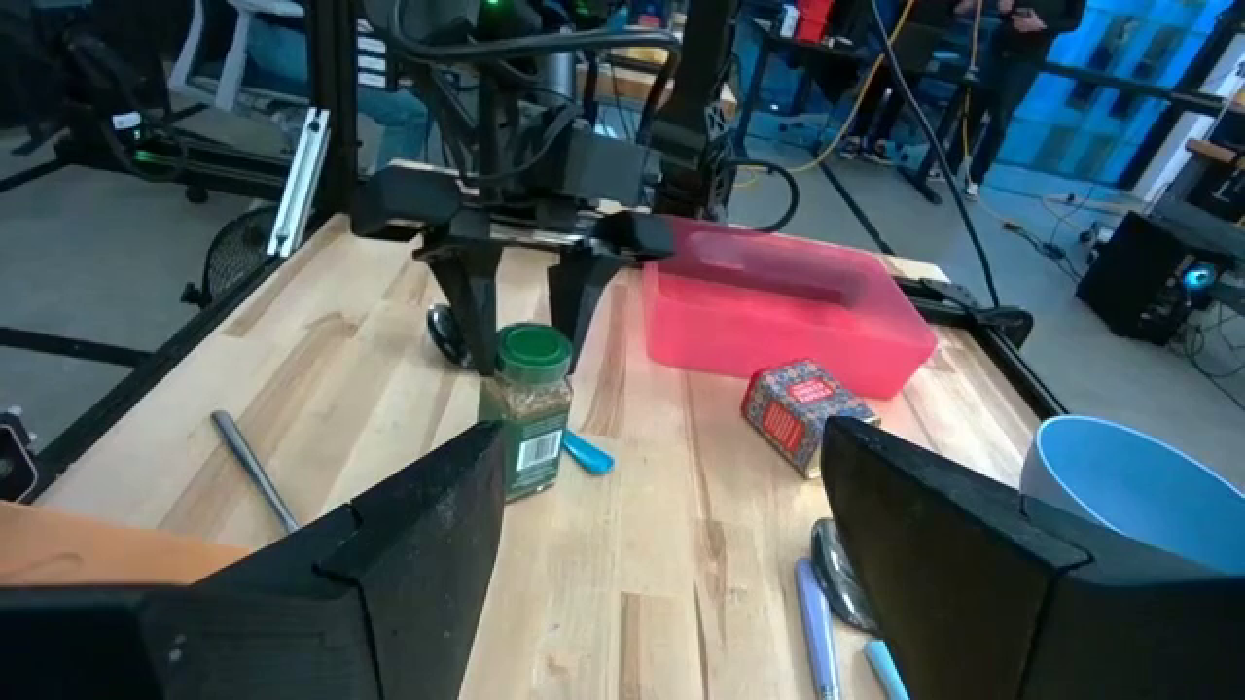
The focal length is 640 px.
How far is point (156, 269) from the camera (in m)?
1.88
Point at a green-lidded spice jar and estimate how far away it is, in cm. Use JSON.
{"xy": [526, 391], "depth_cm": 34.9}
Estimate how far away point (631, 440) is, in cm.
46.6
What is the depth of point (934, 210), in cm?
388.9
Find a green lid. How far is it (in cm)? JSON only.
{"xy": [533, 349], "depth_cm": 35.3}
